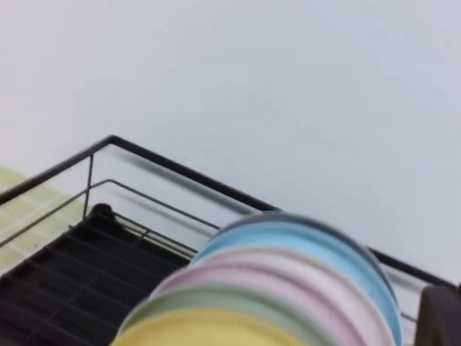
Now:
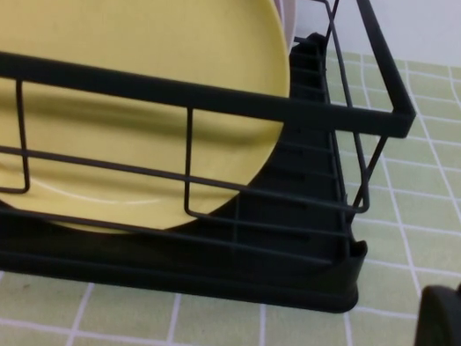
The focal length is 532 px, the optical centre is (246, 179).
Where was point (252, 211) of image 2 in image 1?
out of view
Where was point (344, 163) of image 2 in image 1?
out of view
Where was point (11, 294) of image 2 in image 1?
out of view
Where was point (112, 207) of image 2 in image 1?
out of view
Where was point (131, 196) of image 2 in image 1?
out of view
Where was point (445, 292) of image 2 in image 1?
on the gripper
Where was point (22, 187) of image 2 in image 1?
out of view
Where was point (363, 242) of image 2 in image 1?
out of view
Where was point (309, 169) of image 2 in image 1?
out of view
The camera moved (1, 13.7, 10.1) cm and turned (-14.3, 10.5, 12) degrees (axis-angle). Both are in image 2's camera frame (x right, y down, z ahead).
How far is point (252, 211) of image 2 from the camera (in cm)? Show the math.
In image 1: out of view, so can't triangulate
Estimated depth ≈ 37.1 cm
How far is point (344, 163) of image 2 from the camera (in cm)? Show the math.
In image 1: out of view, so can't triangulate
Estimated depth ≈ 44.3 cm
